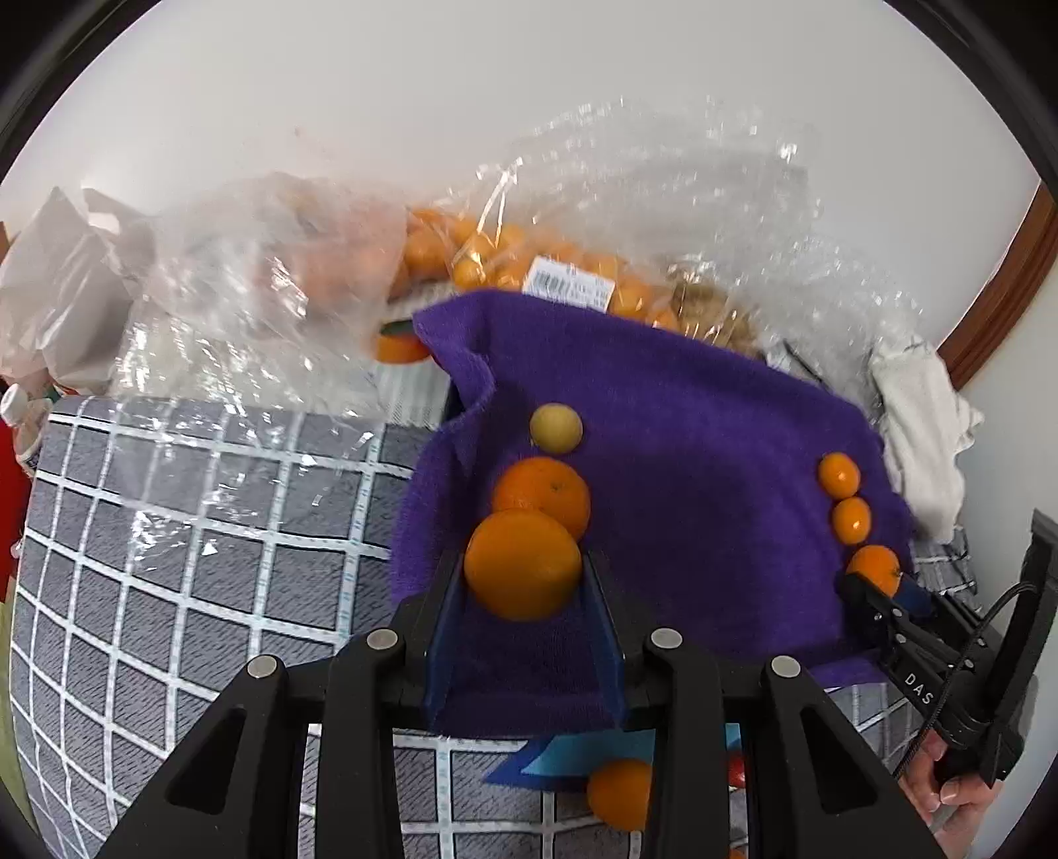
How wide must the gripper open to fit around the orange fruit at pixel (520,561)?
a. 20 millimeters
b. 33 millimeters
b
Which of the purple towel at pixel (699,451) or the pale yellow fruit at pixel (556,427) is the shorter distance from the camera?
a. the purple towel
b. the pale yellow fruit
b
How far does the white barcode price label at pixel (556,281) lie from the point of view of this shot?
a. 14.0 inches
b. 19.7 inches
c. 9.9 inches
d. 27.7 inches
c
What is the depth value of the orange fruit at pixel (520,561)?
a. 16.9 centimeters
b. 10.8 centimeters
b
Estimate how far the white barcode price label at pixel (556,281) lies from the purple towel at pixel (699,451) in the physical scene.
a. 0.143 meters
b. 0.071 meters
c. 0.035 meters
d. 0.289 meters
a
